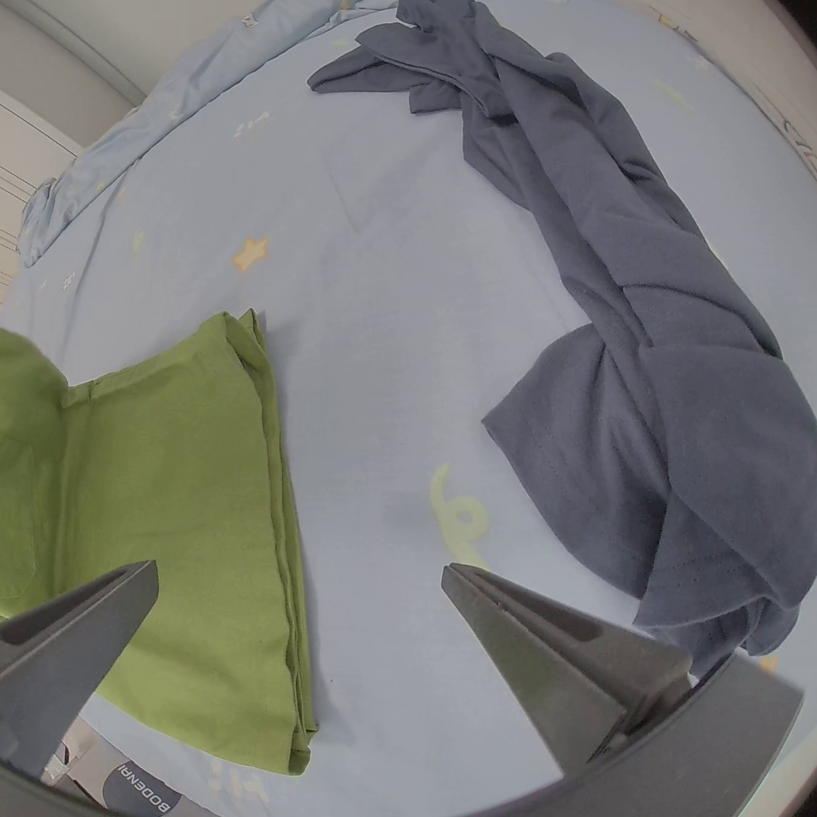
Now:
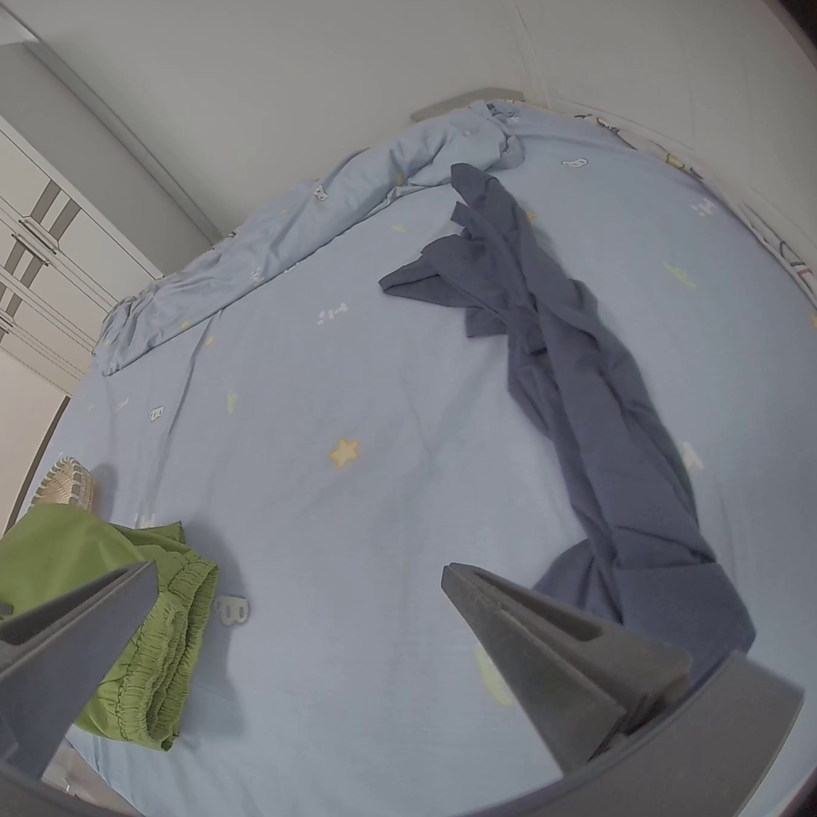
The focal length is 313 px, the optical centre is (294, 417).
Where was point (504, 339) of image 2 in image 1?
[459, 111]
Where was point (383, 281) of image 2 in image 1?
[311, 79]
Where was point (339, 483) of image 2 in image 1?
[243, 287]
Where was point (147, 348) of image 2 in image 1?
[65, 222]
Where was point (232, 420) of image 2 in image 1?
[135, 257]
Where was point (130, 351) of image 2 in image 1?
[49, 231]
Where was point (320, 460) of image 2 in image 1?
[223, 267]
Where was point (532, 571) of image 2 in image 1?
[514, 363]
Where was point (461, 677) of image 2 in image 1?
[411, 534]
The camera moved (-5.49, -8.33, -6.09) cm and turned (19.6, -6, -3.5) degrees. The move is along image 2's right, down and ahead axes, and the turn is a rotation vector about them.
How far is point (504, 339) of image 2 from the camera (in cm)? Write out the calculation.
Match in image 1: (459, 111)
Lens distortion: too large to triangulate
Depth ≈ 28.4 cm
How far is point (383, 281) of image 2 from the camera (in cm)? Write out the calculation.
Match in image 1: (311, 79)
Lens distortion: too large to triangulate
Depth ≈ 41.4 cm
